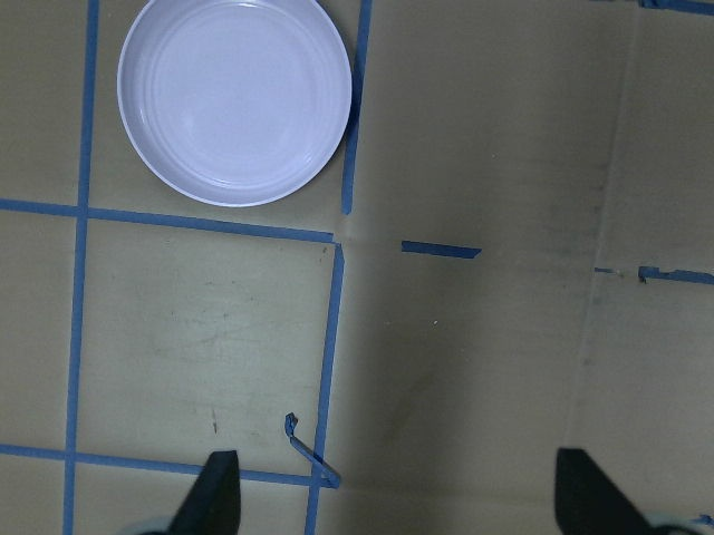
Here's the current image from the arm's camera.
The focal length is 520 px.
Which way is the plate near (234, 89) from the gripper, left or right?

left

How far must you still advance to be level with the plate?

31.8 centimeters

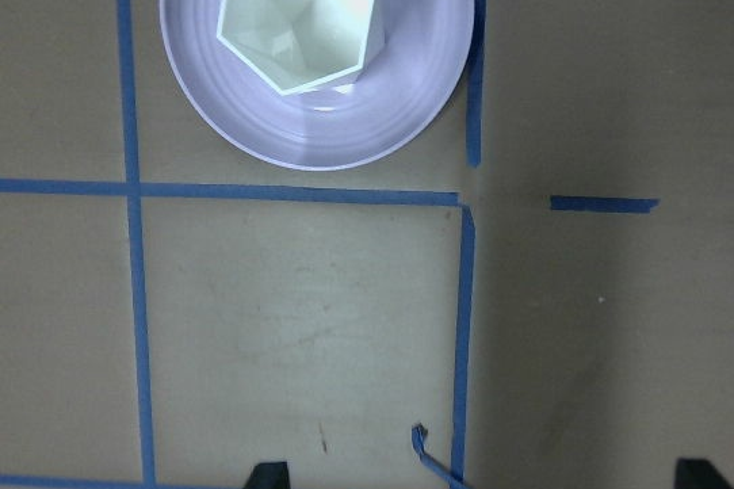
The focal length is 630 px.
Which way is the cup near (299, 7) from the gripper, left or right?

left

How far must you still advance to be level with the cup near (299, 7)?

27.4 centimeters

